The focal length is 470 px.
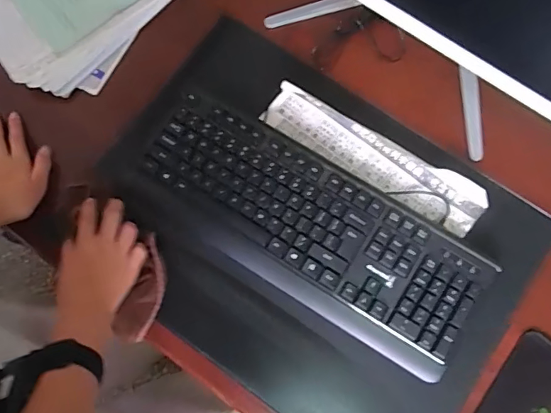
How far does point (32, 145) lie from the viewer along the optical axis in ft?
1.973

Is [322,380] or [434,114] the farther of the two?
[434,114]

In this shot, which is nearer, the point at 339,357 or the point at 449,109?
the point at 339,357

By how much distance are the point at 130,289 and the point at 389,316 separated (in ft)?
0.997

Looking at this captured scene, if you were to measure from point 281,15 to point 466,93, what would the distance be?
0.269m

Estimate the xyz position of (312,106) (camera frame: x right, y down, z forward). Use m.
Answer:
(0.049, -0.131, 0.611)

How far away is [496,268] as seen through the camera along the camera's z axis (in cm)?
53.5

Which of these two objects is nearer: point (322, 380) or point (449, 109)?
point (322, 380)

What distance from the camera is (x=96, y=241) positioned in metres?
0.541

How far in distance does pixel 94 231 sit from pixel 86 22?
29.6 centimetres

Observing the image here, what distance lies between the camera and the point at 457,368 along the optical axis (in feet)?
1.700

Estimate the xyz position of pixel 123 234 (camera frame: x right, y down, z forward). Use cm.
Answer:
(-17.3, 3.2, 54.0)

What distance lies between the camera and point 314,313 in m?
0.547

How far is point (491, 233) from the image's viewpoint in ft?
1.812

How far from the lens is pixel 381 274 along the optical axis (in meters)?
0.540

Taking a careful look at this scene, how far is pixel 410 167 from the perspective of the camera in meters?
0.586

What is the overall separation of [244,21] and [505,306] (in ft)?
1.622

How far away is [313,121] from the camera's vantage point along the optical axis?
61.0 cm

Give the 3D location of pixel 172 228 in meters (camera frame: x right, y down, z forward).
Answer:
(-0.124, 0.026, 0.574)

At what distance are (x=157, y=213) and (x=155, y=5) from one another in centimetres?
29.0
